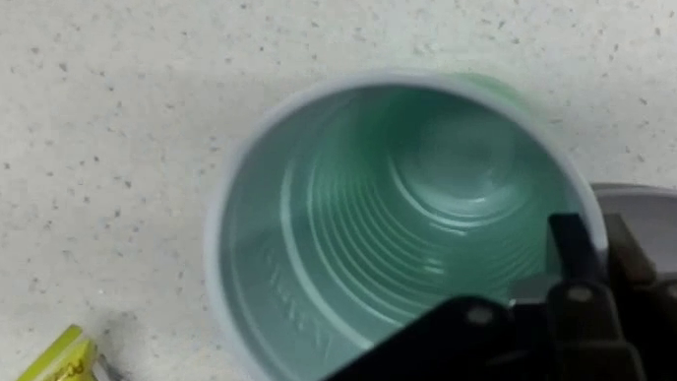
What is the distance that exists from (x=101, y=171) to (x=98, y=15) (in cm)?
6.4

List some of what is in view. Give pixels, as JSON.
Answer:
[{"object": "green cup", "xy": [336, 223]}]

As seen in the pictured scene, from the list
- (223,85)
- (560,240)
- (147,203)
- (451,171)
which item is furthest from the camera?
(147,203)

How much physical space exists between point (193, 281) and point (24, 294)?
0.077m

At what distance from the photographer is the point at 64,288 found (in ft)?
1.110

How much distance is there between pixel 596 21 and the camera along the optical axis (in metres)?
0.253

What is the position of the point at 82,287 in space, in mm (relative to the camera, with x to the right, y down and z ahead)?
(-109, 42, 337)

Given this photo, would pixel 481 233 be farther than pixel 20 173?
No

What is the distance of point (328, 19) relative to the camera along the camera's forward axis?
0.276 metres

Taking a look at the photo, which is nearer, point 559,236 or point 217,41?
point 559,236

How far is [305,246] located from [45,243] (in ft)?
0.550

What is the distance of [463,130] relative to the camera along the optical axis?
241 mm

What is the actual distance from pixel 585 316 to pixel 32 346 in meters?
0.302

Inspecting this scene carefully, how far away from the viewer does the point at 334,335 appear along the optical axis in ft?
0.679

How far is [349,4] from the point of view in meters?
0.272

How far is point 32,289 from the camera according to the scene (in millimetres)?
342

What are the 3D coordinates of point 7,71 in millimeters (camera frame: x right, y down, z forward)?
(-129, -47, 310)

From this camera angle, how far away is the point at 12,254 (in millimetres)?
338
